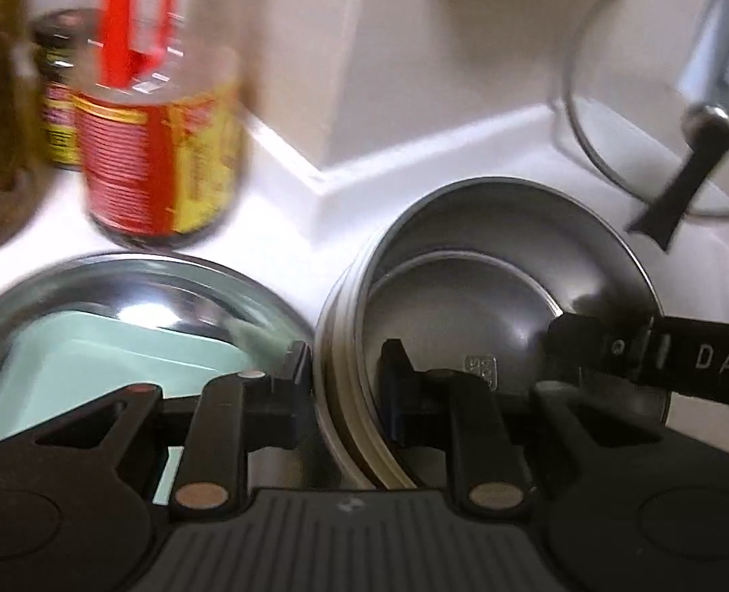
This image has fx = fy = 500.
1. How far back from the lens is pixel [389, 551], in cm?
About 5.5 centimetres.
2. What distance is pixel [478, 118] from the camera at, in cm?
About 44.7 centimetres.
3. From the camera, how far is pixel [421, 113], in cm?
About 37.2 centimetres.
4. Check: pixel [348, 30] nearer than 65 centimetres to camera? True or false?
True.
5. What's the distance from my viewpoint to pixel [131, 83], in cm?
About 23.5 centimetres.
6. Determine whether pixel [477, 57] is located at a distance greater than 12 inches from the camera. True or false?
True.
